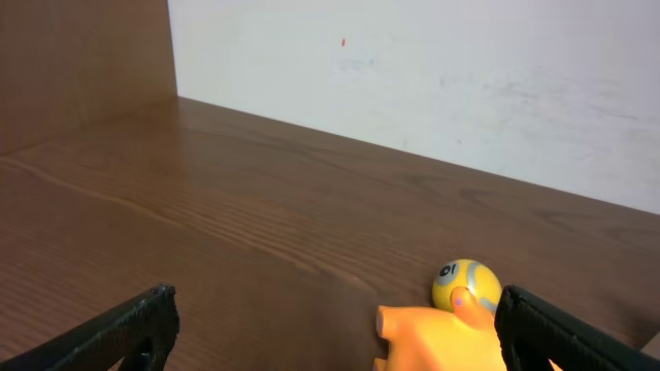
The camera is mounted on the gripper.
> Assuming x increases rightward, does the yellow ball located at (464, 272) have a larger x-coordinate than the image's centre pixel?
Options: yes | no
yes
> Coming at the orange toy located at (443, 340) from the side opposite the gripper: is that from the left or right in the image?
Options: right | left
right
> If the orange toy located at (443, 340) were slid straight up to the top edge of the photo, would it still be in the left half?
Options: yes | no
no
> Scanning the photo bottom row first and moving up, which gets encountered later, the orange toy located at (443, 340) or the yellow ball located at (464, 272)?
Options: the orange toy | the yellow ball
the yellow ball
